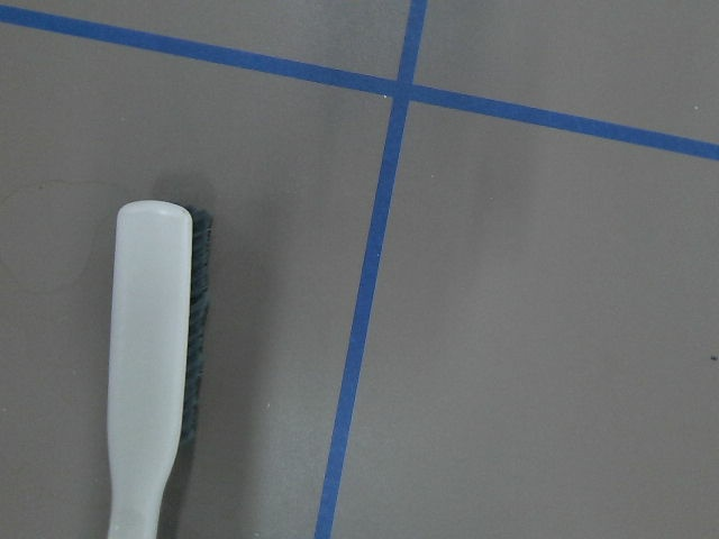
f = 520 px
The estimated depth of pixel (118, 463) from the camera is 26.6 centimetres.
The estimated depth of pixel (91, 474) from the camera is 31.9 centimetres.
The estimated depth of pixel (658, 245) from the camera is 33.0 centimetres.
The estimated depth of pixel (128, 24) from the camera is 30.9 centimetres.
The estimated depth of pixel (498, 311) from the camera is 32.6 centimetres.
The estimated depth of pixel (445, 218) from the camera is 32.3 centimetres.
